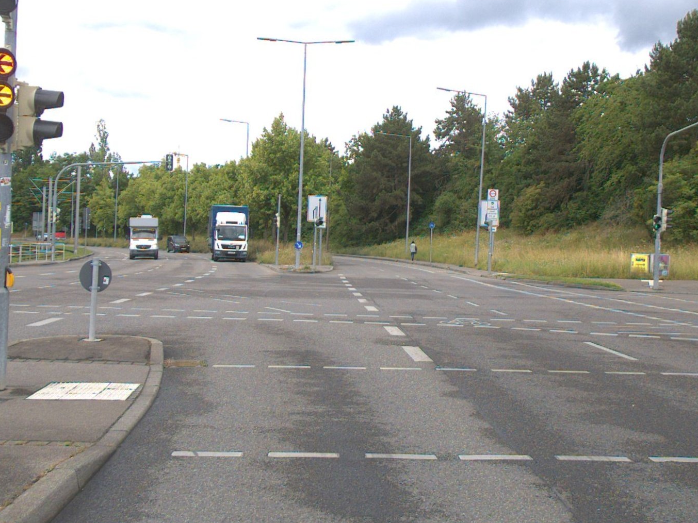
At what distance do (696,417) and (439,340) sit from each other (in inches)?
228

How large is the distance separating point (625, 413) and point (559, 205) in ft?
219

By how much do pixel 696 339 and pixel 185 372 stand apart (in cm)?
881

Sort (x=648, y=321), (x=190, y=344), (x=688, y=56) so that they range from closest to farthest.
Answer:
(x=190, y=344) → (x=648, y=321) → (x=688, y=56)

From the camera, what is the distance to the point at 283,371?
32.0 feet

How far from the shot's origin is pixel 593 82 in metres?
70.3

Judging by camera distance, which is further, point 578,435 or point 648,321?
point 648,321

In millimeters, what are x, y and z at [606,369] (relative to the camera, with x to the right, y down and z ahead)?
(3200, 1282, 10429)

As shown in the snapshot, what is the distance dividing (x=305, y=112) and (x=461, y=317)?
26897 millimetres

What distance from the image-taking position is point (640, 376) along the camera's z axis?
9.84 m

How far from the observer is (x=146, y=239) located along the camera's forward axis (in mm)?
59785

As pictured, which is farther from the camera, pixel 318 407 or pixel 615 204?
pixel 615 204

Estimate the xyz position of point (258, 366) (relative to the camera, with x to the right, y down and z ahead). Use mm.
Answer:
(-1100, 1216, 10176)

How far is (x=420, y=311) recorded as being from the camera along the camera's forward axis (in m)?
18.9

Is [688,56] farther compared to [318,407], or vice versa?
[688,56]

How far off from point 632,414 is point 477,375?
2373 mm

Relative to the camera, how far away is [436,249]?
7673 centimetres

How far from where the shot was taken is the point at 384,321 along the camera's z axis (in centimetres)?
1633

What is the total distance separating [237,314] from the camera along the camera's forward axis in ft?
56.3

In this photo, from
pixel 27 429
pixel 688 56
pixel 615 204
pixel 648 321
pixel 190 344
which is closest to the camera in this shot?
pixel 27 429

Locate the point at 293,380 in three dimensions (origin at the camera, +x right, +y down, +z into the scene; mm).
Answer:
(-617, 1256, 9233)

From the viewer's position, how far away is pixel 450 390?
28.5 feet

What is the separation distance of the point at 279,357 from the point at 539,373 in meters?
3.32
